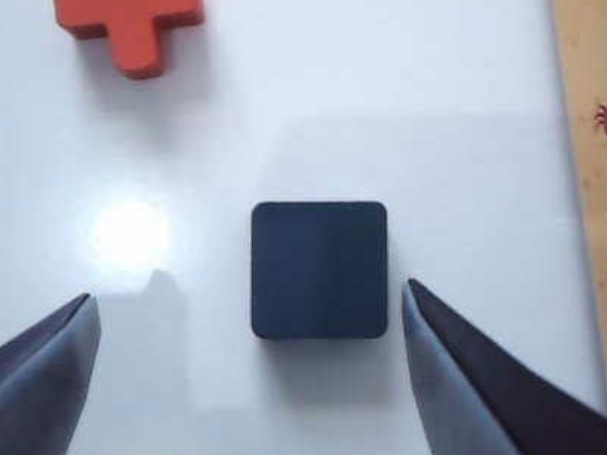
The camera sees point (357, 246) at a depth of 17 cm.
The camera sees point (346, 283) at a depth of 17 cm.
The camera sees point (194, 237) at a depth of 19 cm.
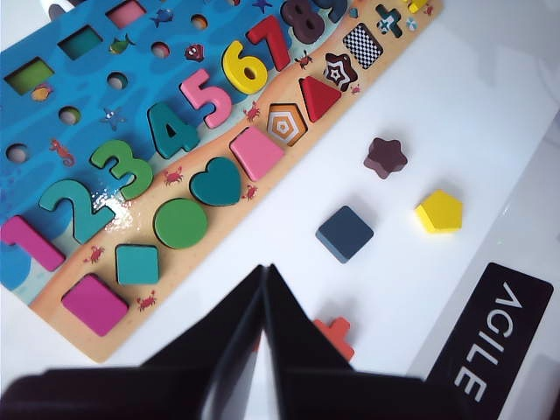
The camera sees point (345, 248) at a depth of 29 cm.
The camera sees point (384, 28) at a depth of 36 cm.
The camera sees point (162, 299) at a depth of 26 cm.
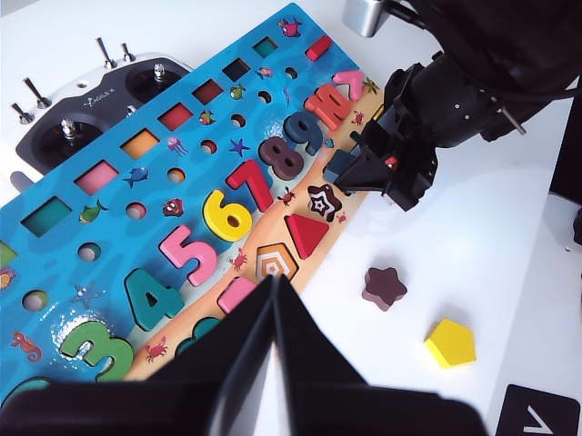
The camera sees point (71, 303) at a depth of 24 cm.
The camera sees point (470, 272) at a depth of 35 cm.
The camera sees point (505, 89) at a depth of 23 cm.
